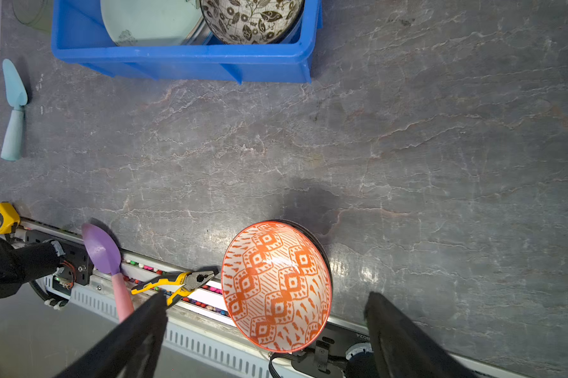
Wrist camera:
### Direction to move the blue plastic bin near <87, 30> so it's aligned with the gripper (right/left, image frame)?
right

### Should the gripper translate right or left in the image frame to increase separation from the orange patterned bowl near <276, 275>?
left

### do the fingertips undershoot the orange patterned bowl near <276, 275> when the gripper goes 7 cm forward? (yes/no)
yes

